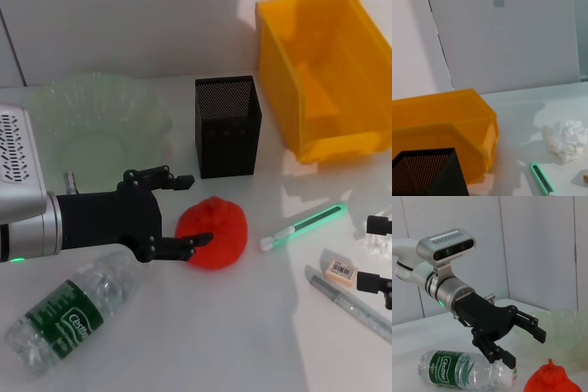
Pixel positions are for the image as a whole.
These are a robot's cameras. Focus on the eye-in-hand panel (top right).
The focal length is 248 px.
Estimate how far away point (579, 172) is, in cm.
37.2
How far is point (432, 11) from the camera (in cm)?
74.9
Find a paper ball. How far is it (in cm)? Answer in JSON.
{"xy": [566, 139], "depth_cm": 40.1}
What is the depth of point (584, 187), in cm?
34.2
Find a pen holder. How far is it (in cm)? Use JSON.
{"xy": [420, 172], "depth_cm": 30.9}
